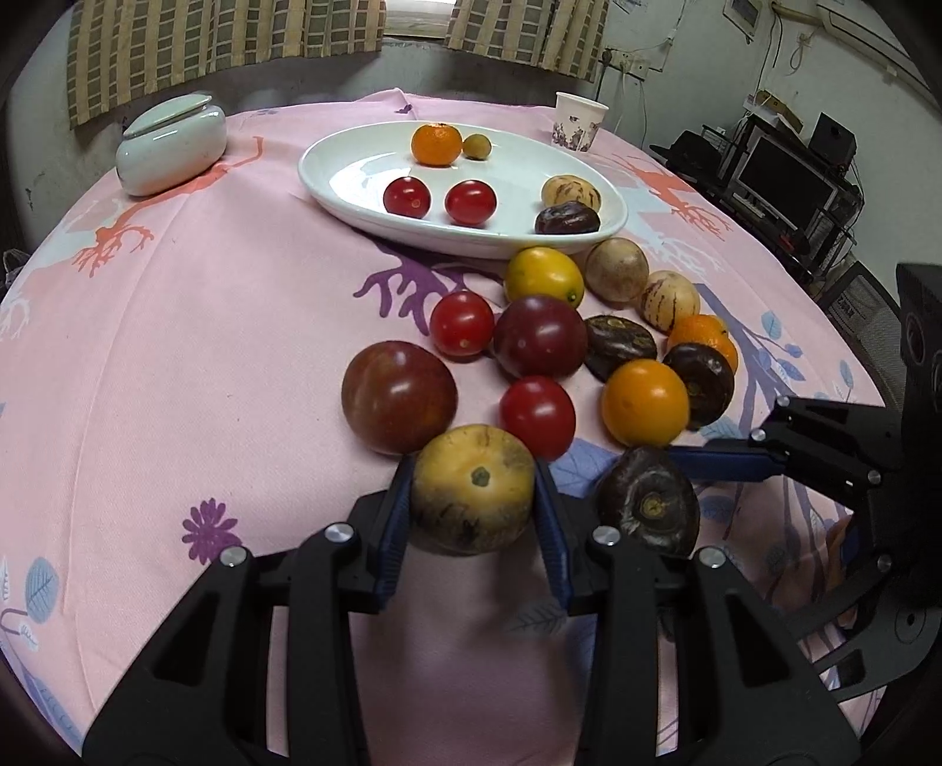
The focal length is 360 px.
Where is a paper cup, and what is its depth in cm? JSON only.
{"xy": [579, 122], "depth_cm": 36.9}
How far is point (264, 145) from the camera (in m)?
0.29
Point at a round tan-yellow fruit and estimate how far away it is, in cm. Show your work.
Location: (473, 489)
Endpoints: (412, 486), (533, 492)
Apparent size = sqrt((533 - 412)^2 + (492 - 486)^2) = 121 px
True size ≈ 3.6 cm
Depth = focal length * true size / apparent size = 360 * 3.6 / 121 = 10.7 cm
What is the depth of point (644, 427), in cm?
13.1
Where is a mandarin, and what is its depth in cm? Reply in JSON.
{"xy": [436, 143], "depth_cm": 27.0}
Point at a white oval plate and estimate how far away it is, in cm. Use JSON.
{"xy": [330, 177], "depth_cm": 23.2}
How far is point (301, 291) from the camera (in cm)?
17.1
